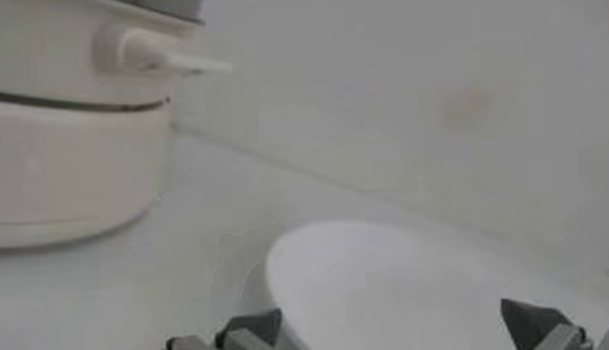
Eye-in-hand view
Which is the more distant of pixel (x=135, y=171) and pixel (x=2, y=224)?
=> pixel (x=135, y=171)
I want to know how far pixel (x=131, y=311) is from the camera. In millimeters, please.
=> 302 millimetres
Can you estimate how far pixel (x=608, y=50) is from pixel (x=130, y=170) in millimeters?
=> 572 millimetres
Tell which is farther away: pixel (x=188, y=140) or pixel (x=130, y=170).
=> pixel (x=188, y=140)
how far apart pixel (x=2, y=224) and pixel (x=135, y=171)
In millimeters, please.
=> 87 millimetres
